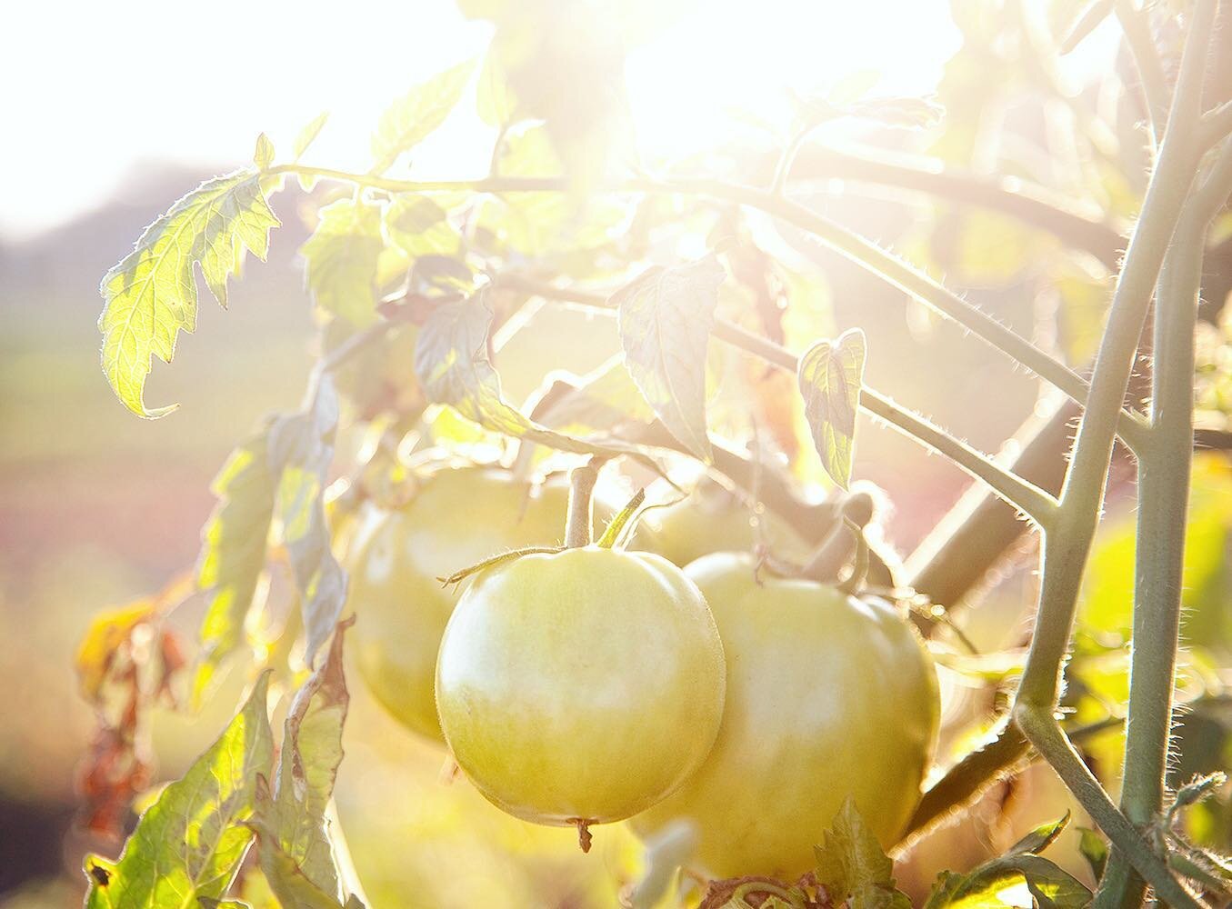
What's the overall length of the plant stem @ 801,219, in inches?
It's 7.9 inches long.
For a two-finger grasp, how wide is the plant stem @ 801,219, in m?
I'd say 0.004 metres.
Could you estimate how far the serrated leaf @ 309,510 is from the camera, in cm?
Maybe 42.7 centimetres.
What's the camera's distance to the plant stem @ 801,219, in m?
Estimated at 0.391 metres.
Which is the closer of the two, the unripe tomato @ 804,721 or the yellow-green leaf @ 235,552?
The unripe tomato is closest.
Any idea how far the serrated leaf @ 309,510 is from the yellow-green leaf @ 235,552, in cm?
I get 4.7 centimetres.
